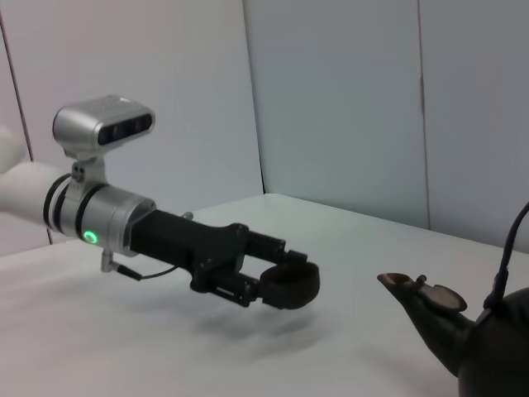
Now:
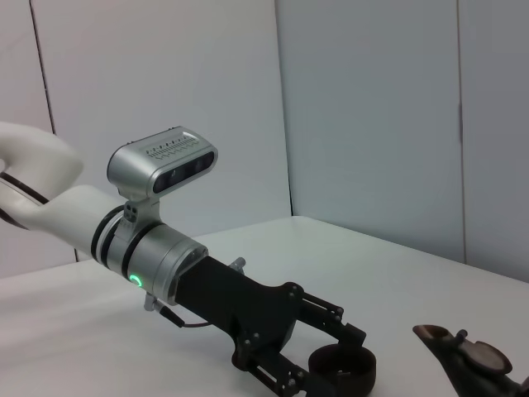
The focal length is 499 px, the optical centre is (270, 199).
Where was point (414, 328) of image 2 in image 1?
[378, 277]
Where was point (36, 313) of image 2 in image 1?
[9, 292]
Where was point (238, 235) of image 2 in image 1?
[210, 213]
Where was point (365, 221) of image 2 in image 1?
[334, 194]
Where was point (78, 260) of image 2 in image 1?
[51, 243]
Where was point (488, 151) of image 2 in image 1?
[448, 121]
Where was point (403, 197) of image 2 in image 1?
[369, 169]
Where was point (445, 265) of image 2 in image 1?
[410, 232]
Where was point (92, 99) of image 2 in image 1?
[57, 78]
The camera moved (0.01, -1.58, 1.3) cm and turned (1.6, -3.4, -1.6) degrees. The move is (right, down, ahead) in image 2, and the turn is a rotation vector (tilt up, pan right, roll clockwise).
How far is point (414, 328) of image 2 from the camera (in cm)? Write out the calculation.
In image 1: (378, 277)
Lens distortion: small
Corrected for the turn = (378, 277) rotated by (-1.6, 3.4, 1.6) degrees = (408, 296)
Parallax in y = 296 − 328 = -32 px
Pixels from centre = 296 − 199 = 97 px
Depth = (focal length × move down − pixels from centre × move ahead) ÷ parallax = (499 × (-1.58) − 97 × 1.3) ÷ (-32) = (-788.42 − 126.1) ÷ (-32) = -914.52 ÷ (-32) = 28.6 cm
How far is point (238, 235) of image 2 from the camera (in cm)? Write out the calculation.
In image 1: (210, 213)
Lens distortion: small
Corrected for the turn = (210, 213) rotated by (-1.6, 3.4, 1.6) degrees = (239, 226)
Parallax in y = 226 − 235 = -9 px, too small to triangulate
Estimated depth ≈ 87.9 cm
